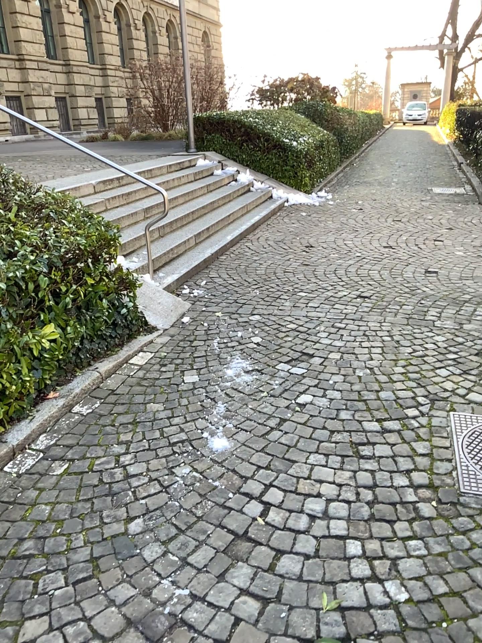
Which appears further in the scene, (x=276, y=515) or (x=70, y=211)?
(x=70, y=211)

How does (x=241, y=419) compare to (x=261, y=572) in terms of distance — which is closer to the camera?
(x=261, y=572)

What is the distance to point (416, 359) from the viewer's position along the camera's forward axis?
3627mm

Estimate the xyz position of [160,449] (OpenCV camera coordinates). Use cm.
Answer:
(-41, 71, 278)

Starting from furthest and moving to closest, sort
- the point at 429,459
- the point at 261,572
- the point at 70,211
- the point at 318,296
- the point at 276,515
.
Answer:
the point at 318,296 → the point at 70,211 → the point at 429,459 → the point at 276,515 → the point at 261,572

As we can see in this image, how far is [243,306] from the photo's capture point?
477cm

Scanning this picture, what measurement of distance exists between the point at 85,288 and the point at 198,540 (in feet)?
6.64

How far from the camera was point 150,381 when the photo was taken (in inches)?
138

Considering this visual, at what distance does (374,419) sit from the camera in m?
2.94

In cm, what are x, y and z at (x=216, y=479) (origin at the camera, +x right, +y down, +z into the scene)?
(-11, 78, 250)

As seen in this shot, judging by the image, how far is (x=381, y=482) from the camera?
8.00ft

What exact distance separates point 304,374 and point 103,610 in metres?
1.97

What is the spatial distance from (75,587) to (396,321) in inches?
123

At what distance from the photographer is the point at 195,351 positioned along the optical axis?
12.8 ft

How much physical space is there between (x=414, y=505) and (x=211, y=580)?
0.93 m

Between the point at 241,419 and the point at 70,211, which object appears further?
the point at 70,211

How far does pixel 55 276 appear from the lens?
340 cm

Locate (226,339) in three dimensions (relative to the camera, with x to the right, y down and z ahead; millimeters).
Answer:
(-108, 191, 4113)

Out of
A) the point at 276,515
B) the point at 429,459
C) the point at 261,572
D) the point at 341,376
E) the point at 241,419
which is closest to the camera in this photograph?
the point at 261,572

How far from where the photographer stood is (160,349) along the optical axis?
156 inches

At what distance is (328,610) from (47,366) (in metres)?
2.13

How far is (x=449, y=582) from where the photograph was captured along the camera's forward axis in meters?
1.91

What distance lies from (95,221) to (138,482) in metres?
2.20
